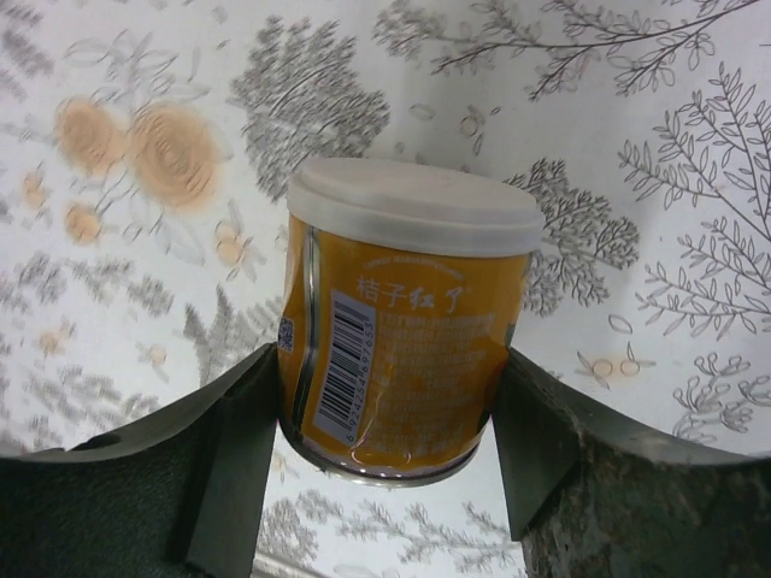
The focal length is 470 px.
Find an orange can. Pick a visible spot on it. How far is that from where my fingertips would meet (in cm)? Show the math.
Where the fingertips would meet: pixel (387, 353), depth ≈ 14.9 cm
Orange can: pixel (407, 258), depth ≈ 9.5 cm
Ahead = object depth − fingertip depth = 9.5 − 14.9 = -5.4 cm
Right of the fingertips ≈ 0.4 cm
Down from the fingertips ≈ -2.6 cm
Total distance = √(ahead² + right² + down²) = √((-5.4)² + 0.4² + (-2.6)²) = 6.0 cm
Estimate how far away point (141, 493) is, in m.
0.065
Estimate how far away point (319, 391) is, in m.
0.112
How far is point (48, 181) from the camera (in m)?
0.204
